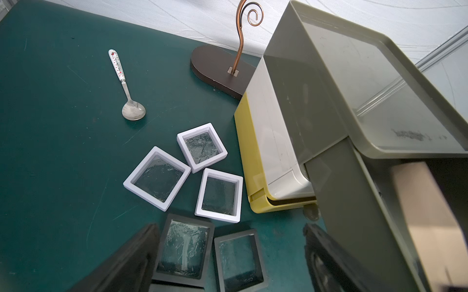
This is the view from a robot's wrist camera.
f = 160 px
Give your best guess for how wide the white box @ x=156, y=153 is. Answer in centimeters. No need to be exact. 7 cm.
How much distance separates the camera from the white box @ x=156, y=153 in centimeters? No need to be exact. 26 cm.
